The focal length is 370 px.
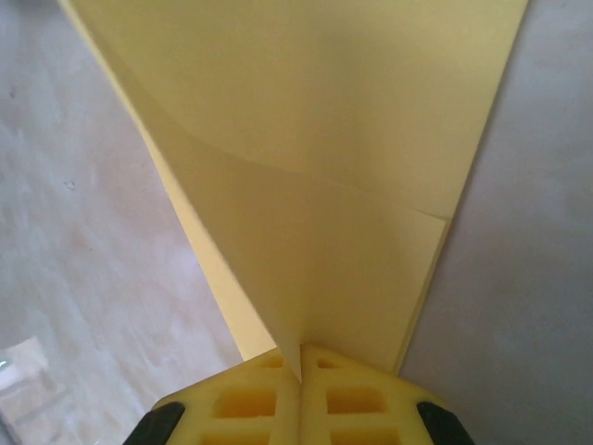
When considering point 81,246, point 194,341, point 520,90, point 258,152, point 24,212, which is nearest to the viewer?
point 520,90

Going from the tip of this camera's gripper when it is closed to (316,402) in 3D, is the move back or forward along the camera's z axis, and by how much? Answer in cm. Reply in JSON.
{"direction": "back", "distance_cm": 2.9}

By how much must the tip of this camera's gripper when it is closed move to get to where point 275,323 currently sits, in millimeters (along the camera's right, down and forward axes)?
(-6, -10, 4)

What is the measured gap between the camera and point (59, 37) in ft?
0.439

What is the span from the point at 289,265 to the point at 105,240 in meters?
0.084

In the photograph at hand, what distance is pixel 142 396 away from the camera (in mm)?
138

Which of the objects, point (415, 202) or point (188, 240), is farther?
point (188, 240)

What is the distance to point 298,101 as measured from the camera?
0.084 m

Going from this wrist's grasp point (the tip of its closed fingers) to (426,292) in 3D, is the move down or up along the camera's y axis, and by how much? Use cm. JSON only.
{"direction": "up", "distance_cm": 2.2}

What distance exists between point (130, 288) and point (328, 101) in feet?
0.325

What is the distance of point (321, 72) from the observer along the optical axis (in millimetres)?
81

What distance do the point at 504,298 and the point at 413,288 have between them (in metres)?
0.017

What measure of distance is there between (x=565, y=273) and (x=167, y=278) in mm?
107

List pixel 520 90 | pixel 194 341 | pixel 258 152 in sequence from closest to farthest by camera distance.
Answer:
pixel 520 90
pixel 258 152
pixel 194 341

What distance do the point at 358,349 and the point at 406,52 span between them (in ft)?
0.212

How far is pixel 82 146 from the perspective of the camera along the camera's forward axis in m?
0.136

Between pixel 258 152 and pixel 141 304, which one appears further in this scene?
pixel 141 304

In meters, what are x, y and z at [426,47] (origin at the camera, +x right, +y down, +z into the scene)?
(0.025, -0.034, 0.069)

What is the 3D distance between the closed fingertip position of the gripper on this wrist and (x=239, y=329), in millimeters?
22

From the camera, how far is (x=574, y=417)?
0.213ft

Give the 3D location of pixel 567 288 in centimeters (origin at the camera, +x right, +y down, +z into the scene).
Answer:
(4.7, 1.1, 6.3)

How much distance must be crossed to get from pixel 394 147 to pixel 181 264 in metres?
0.075

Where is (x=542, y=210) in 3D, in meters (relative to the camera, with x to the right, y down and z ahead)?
(0.043, -0.003, 0.063)

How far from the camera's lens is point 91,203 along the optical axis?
0.138 m

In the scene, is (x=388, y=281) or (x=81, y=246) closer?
(x=388, y=281)

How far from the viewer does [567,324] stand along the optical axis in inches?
2.49

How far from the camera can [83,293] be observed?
0.151 m
